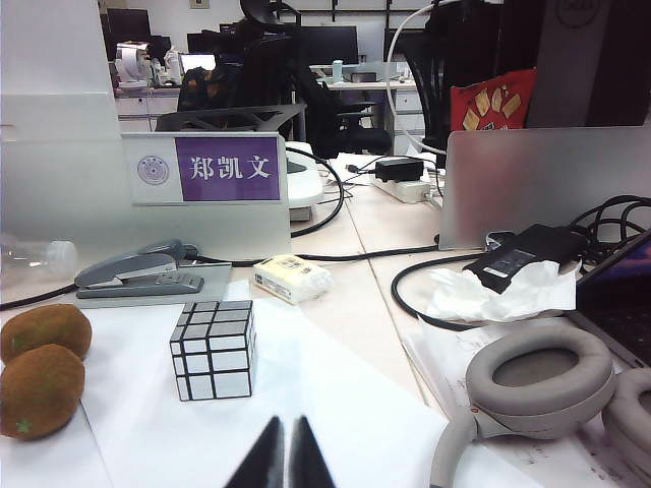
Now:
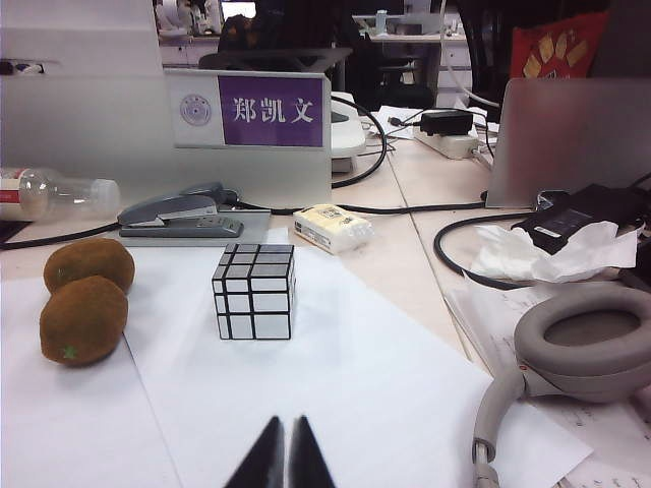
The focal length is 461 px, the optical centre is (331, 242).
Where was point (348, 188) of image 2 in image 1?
[307, 236]
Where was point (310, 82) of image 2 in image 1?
[265, 141]
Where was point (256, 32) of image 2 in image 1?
[216, 83]
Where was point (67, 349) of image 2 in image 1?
[21, 422]
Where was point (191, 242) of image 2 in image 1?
[151, 300]
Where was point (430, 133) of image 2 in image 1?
[385, 180]
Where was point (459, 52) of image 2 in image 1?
[412, 97]
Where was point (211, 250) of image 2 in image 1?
[170, 308]
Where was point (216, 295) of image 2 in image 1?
[174, 357]
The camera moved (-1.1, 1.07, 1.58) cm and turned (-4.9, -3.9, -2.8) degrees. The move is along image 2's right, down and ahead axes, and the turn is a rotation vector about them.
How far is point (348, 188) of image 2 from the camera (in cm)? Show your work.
Same point in image 1: (307, 236)
Lens distortion: small
With the camera's turn undone = (307, 236) rotated by (4.9, 3.9, 2.8) degrees = (340, 196)
Shift in x = 340 - 348 = -8 px, too small to triangulate
Depth ≈ 68.1 cm
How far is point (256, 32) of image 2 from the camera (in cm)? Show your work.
Same point in image 1: (216, 83)
Lens distortion: small
With the camera's turn undone = (216, 83) rotated by (4.9, 3.9, 2.8) degrees = (254, 35)
Shift in y = 35 - 32 = 3 px, too small to triangulate
Depth ≈ 286.4 cm
